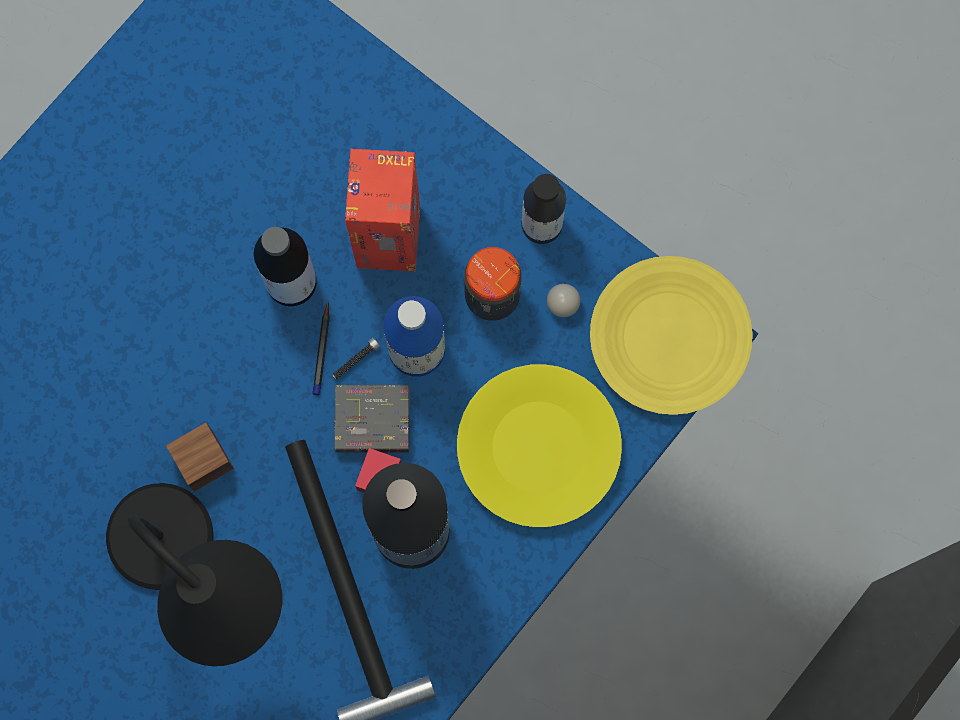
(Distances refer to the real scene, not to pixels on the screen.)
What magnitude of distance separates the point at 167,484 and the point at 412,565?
0.302 metres

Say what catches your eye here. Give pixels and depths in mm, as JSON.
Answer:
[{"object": "plate", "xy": [539, 445], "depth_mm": 2294}, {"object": "hammer", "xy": [352, 603], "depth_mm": 2235}]

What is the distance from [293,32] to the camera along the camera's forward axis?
2.402m

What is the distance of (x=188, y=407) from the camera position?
230.7 cm

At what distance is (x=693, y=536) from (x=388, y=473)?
1.155 metres

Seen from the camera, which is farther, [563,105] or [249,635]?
[563,105]

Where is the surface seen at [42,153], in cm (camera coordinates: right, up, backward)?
(-52.8, 24.9, -237.1)

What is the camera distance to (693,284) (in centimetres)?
232.7

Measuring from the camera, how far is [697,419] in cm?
313.5

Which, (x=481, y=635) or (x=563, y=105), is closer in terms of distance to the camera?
(x=481, y=635)

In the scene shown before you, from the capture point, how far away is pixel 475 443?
2286mm

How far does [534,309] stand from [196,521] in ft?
1.533

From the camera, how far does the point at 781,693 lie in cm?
304.7

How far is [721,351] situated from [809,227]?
944 mm

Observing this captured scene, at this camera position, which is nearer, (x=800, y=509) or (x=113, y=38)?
(x=113, y=38)

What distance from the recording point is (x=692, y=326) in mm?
2323

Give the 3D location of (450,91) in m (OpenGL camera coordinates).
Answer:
(-0.049, 0.444, -3.247)

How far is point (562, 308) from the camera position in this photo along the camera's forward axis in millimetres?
2296
